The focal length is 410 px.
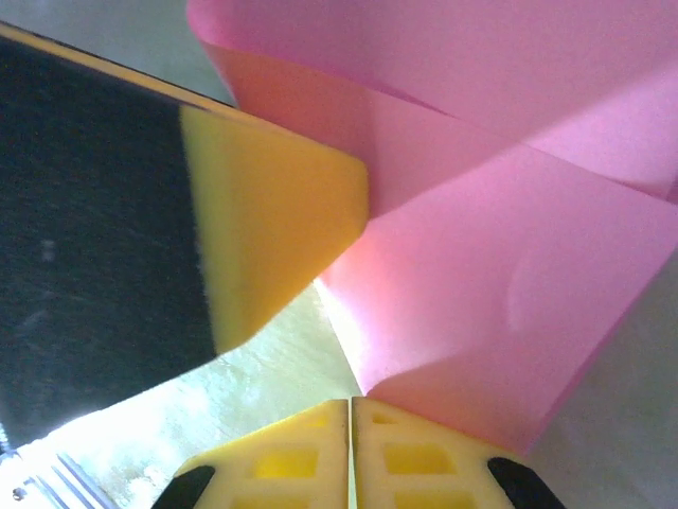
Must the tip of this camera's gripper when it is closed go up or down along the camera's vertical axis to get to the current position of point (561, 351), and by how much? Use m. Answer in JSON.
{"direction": "up", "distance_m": 0.019}

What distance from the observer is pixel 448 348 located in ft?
0.281

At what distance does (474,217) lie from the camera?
0.248 feet

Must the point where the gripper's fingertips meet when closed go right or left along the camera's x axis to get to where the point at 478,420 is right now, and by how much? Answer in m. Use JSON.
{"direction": "right", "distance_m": 0.027}

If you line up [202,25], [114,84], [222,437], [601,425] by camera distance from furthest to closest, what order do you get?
[222,437], [202,25], [601,425], [114,84]

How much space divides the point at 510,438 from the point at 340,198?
0.059 metres

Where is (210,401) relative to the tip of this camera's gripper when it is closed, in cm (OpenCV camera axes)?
(-4.6, 1.3, 4.6)

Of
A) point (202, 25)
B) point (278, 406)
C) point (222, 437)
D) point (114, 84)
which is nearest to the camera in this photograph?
point (114, 84)

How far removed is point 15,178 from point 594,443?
9.9 centimetres

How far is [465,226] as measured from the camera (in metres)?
0.077

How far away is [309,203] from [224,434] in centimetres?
10.6

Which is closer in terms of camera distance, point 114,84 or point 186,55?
point 114,84

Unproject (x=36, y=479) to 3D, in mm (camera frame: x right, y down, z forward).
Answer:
(-210, 155, 282)

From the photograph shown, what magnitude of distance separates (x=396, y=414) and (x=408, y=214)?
3.9 centimetres

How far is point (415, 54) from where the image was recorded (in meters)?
0.073

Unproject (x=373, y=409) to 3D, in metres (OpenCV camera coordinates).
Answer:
(0.006, 0.031, 0.083)

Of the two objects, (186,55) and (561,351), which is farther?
(186,55)

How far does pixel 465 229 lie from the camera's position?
0.077 metres

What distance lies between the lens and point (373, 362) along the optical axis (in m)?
0.097

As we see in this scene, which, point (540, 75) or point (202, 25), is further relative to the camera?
point (202, 25)

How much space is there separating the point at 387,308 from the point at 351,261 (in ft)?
0.043

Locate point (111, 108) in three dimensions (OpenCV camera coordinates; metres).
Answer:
(-0.027, -0.017, 0.048)

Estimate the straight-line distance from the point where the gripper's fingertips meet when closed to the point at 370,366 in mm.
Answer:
12

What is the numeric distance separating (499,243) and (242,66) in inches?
2.68

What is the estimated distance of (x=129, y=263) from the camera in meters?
0.054

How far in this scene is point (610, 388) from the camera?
7.1 centimetres

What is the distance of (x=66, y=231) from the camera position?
51 mm
